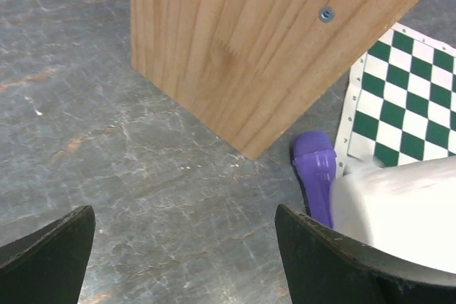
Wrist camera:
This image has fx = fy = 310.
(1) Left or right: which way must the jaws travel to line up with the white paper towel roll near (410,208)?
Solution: Right.
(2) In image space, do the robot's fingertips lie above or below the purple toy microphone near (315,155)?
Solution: Below.
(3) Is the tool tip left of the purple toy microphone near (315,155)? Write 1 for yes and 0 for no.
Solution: 1
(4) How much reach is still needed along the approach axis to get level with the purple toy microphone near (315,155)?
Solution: 5.9 in.
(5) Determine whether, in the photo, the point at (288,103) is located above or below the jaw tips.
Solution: Above.
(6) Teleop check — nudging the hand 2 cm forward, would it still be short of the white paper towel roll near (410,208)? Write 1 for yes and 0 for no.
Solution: 1
